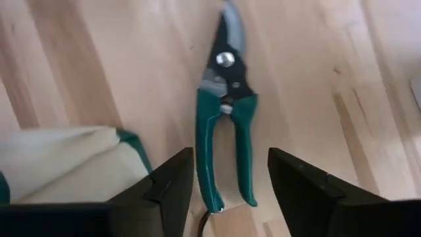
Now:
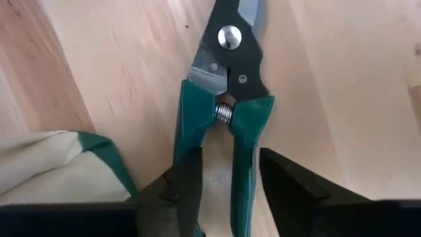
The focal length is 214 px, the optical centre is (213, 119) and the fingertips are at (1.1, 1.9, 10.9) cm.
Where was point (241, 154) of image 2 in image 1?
[240, 134]
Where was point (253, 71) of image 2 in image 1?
[242, 79]
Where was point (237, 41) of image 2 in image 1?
[230, 61]
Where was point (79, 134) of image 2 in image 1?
[116, 129]
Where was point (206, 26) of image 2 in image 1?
[209, 53]
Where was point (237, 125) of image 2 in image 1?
[235, 115]
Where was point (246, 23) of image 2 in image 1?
[235, 50]
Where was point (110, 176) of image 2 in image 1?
[137, 160]
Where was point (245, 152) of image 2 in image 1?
[242, 133]
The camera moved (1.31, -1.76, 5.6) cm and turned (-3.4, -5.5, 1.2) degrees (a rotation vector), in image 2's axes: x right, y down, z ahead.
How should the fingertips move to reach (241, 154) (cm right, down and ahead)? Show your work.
Same point in image 1: (240, 134)
Lens distortion: small
Without the rotation = (240, 134) rotated by (3.4, 5.5, -1.2) degrees = (261, 121)
Disparity in y = 121 - 154 = -33 px
Pixels from centre = 121 - 119 = 2 px
Depth = (focal length * move down - pixels from centre * move ahead) / disparity = (214 * (-1.76) - 2 * 5.6) / (-33) = (-376.64 - 11.2) / (-33) = -387.84 / (-33) = 11.8 cm
Right of the camera = (x - centre x) * depth / focal length = (241 - 213) * 11.8 / 214 = 1.5 cm
Down from the camera = (y - centre y) * depth / focal length = (154 - 119) * 11.8 / 214 = 1.9 cm
Offset = (right, down, depth) - fingertips = (1.5, 1.9, 11.8) - (1.1, 1.9, 10.9) = (0.4, 0.0, 0.9) cm
Between the fingers? maybe
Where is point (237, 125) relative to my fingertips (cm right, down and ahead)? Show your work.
Same point in image 1: (235, 115)
Lens distortion: small
Without the rotation = (235, 115) rotated by (3.4, 5.5, -1.2) degrees = (256, 101)
Disparity in y = 101 - 125 = -24 px
Pixels from centre = 101 - 119 = -18 px
Depth = (focal length * move down - pixels from centre * move ahead) / disparity = (214 * (-1.76) - (-18) * 5.6) / (-24) = (-376.64 - (-100.8)) / (-24) = -275.84 / (-24) = 11.5 cm
Right of the camera = (x - centre x) * depth / focal length = (237 - 213) * 11.5 / 214 = 1.3 cm
Down from the camera = (y - centre y) * depth / focal length = (125 - 119) * 11.5 / 214 = 0.3 cm
Offset = (right, down, depth) - fingertips = (1.3, 0.3, 11.5) - (1.1, 1.9, 10.9) = (0.2, -1.6, 0.6) cm
Between the fingers? maybe
